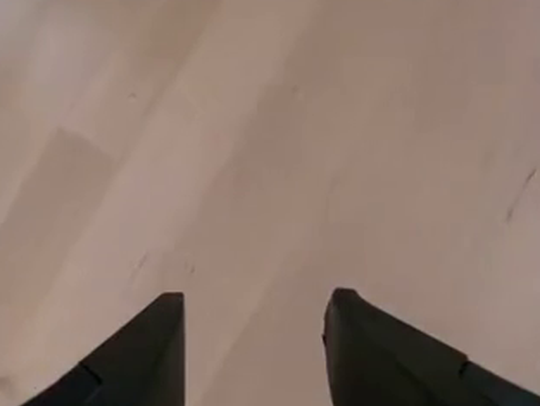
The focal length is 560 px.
Along the viewing direction, how far away is the spot at pixel 270,180 (cm)? Tell me briefly.
Answer: Somewhere near 25.6 centimeters.
The spot at pixel 71,215 is it farther from camera than the spot at pixel 313,382? Yes or no?
Answer: yes
Depth reading at the spot at pixel 83,294 (cm)? Tell me briefly.
Answer: 26.3 centimeters or so.
Relative to the camera, is the spot at pixel 104,356 farther off than the spot at pixel 492,294? Yes or no?
Answer: no
depth of the spot at pixel 128,101
(Unit: cm) Tell me briefly.
Answer: Close to 28.3 centimeters.
